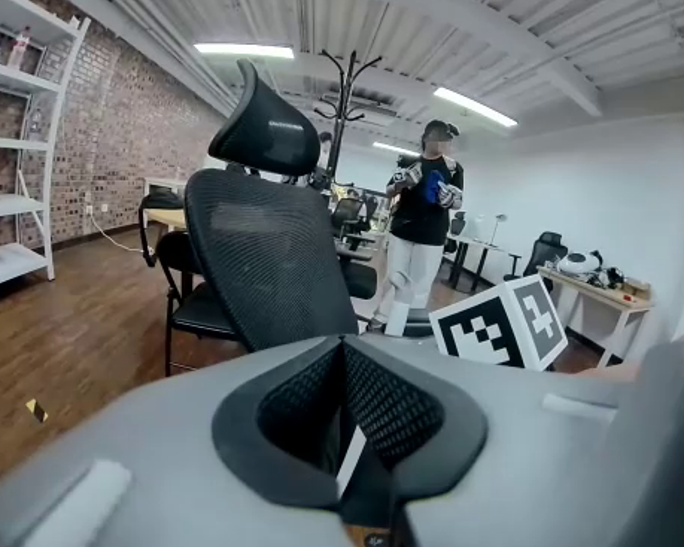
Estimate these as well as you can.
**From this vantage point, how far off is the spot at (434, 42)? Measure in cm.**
158.8cm.

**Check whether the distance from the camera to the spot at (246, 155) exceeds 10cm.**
Yes.

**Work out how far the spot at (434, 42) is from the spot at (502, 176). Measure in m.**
2.630m.

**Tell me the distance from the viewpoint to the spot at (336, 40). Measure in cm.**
188.5cm.

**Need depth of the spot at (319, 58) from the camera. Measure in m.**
2.259m.

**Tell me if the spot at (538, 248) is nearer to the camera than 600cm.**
Yes.

